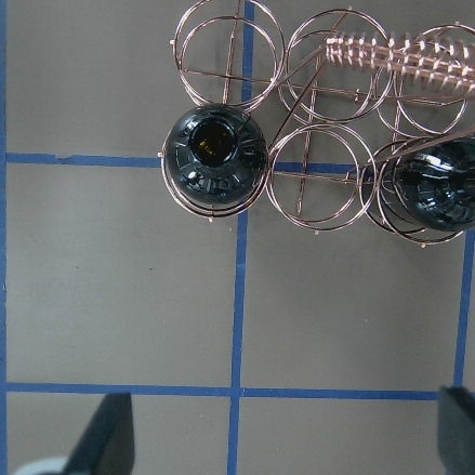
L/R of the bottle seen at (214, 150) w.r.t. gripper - Left
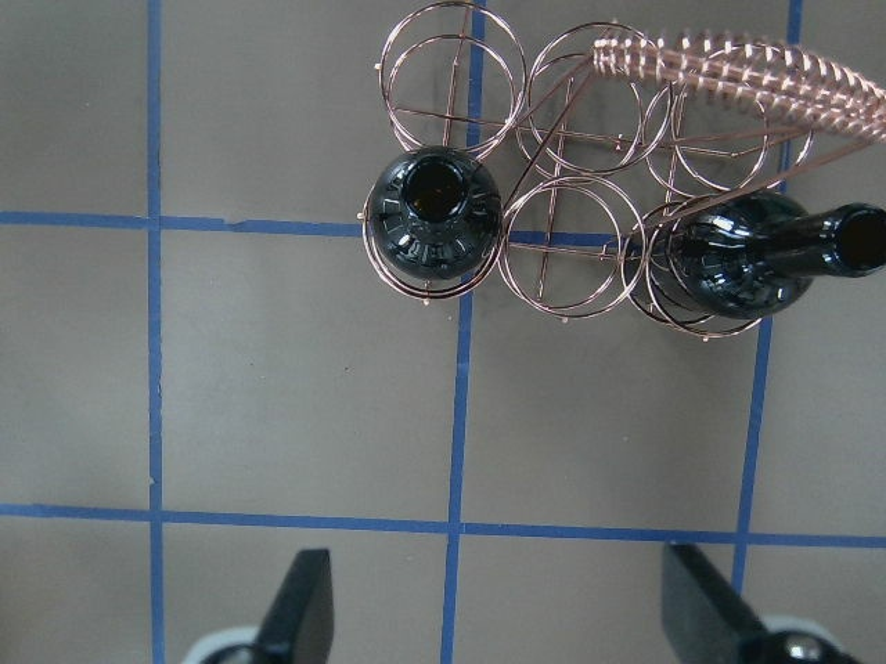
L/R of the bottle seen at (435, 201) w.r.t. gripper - Left
